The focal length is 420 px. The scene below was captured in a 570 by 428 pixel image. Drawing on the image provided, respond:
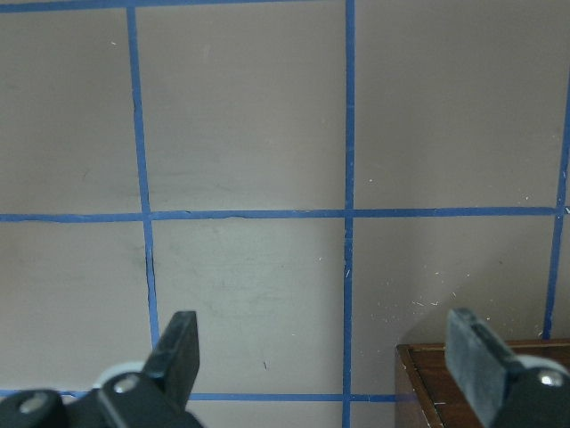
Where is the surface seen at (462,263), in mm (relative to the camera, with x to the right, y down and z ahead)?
(199, 59, 487)

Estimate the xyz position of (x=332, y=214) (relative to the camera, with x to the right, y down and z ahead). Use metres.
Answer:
(0.047, 0.002, 0.483)

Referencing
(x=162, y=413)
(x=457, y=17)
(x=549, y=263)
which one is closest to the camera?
(x=162, y=413)

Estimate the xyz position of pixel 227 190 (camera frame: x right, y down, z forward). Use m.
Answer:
(-0.075, -0.026, 0.483)

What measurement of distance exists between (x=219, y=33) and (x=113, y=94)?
0.14m

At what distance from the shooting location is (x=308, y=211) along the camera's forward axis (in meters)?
0.48

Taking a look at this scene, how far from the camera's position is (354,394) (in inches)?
20.51

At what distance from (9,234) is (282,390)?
0.39m

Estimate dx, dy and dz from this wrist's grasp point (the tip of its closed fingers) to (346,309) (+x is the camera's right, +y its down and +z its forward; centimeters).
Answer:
(5.3, 7.8, 34.3)

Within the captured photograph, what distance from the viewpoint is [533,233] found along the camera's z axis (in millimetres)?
478

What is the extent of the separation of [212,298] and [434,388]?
0.27 metres

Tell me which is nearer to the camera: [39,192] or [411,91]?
[411,91]

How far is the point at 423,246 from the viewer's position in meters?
0.48

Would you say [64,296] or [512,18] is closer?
[512,18]

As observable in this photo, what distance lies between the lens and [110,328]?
518 millimetres

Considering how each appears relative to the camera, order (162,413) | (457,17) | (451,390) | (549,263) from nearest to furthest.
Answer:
(162,413) < (451,390) < (457,17) < (549,263)

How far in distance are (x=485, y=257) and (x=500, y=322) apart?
8.4 centimetres

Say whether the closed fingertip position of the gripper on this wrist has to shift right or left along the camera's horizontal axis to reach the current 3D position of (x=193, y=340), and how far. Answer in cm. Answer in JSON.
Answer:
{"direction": "left", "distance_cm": 4.4}

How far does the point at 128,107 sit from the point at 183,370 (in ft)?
1.36

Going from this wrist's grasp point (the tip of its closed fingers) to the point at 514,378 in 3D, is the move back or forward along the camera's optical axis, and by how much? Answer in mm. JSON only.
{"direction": "back", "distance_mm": 59}

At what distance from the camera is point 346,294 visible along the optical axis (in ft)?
1.64

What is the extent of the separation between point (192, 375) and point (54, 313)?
471 mm

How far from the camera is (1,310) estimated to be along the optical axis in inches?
20.46

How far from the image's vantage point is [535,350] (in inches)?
19.17

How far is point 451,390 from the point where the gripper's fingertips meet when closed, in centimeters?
32.6

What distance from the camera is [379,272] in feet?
1.62

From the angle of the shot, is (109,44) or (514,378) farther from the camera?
(109,44)
